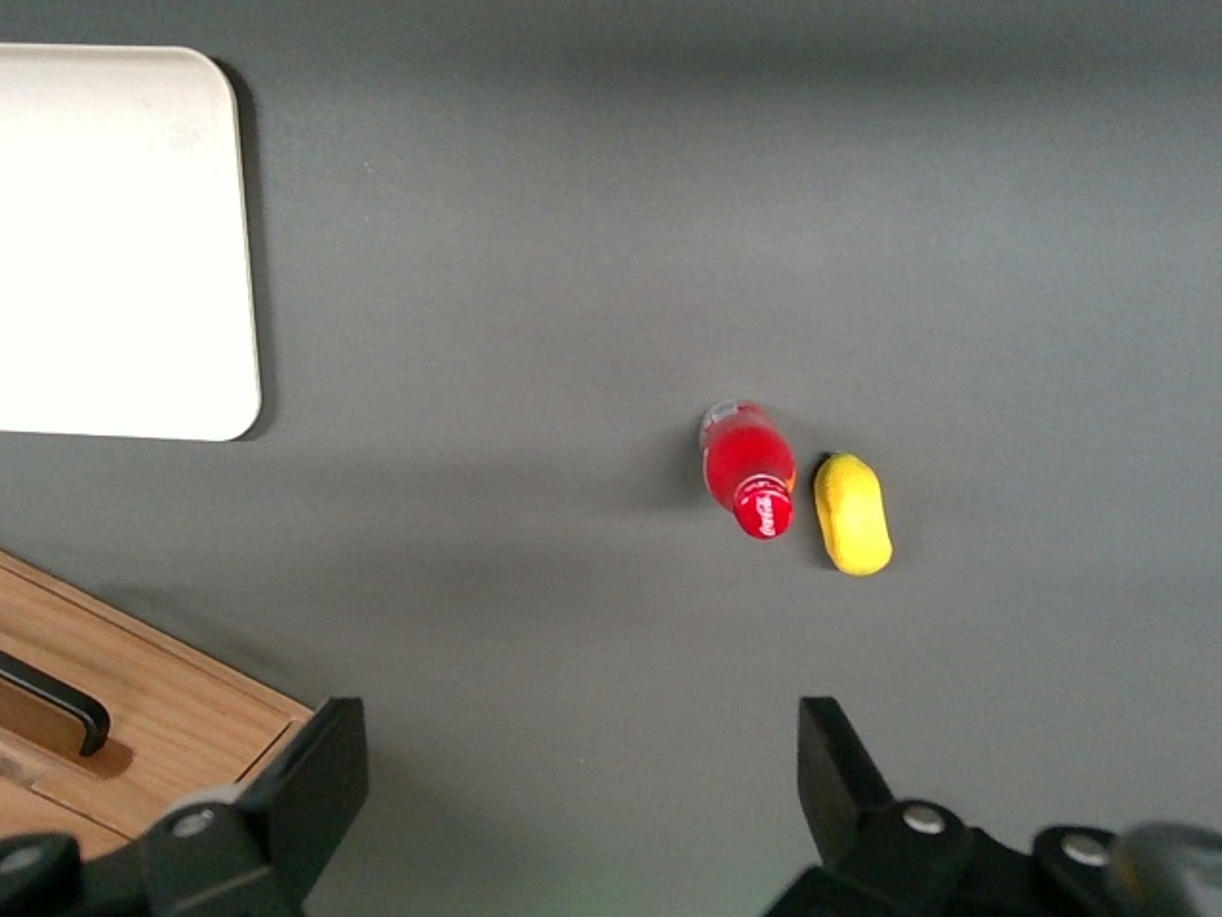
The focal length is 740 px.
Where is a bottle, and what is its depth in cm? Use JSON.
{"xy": [749, 457], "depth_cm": 39.1}
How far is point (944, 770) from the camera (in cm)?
58.0
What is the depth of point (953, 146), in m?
0.473
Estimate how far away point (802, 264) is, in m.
0.495
